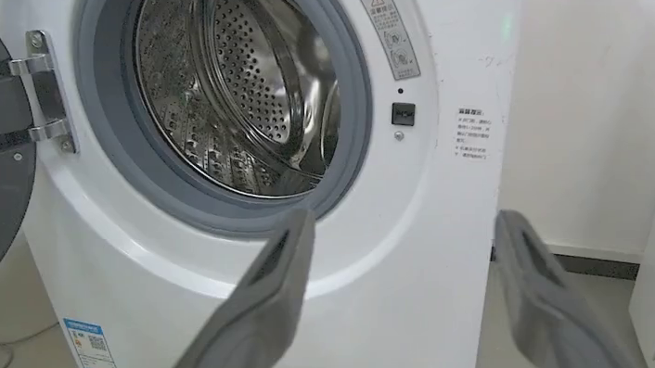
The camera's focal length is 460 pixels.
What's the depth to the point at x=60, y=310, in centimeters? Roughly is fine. 71
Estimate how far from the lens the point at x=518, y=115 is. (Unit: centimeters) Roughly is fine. 85
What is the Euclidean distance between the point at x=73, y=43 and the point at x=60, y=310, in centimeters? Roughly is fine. 40
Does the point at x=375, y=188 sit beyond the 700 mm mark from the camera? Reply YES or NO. NO.
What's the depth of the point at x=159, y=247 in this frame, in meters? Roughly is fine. 0.61
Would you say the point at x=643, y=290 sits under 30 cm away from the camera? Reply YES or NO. NO.
